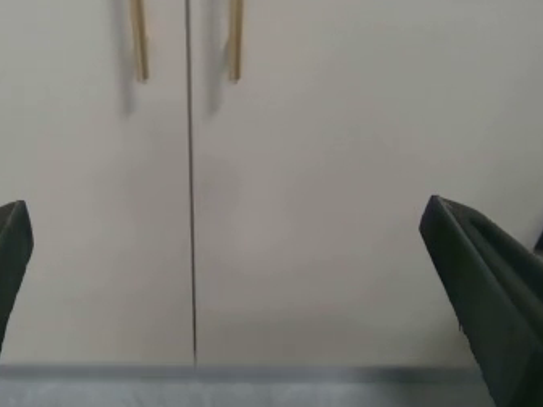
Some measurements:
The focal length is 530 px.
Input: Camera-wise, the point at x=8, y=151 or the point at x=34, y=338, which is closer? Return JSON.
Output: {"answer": "point at x=8, y=151"}
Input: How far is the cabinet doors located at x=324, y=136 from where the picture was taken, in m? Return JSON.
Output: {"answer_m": 0.539}
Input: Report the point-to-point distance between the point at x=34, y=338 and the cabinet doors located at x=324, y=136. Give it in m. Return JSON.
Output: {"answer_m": 0.465}
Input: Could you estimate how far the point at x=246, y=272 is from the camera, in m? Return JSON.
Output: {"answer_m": 0.637}
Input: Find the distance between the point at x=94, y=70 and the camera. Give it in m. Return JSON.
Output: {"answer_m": 0.463}
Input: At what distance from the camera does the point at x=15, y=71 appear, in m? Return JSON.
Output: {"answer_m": 0.451}
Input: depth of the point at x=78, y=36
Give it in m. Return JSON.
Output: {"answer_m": 0.443}
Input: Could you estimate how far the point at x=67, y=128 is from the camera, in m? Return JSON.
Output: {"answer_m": 0.492}
